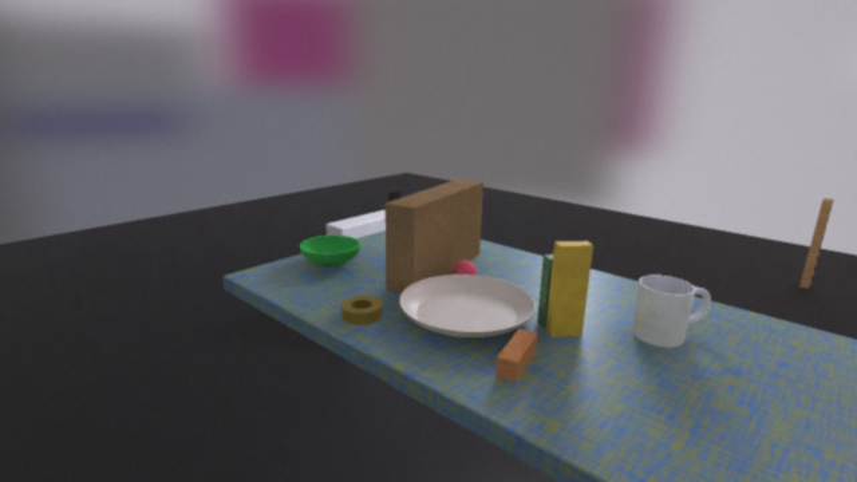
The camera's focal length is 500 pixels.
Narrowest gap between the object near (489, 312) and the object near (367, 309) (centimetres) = 2.8
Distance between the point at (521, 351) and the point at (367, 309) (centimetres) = 24.3
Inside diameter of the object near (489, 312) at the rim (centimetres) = 20.3
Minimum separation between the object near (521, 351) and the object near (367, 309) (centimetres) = 20.8
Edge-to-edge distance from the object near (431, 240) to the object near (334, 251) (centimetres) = 11.0
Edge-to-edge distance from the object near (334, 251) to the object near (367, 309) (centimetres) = 15.7
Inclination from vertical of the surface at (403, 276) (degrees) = 0
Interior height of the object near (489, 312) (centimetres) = 2.2
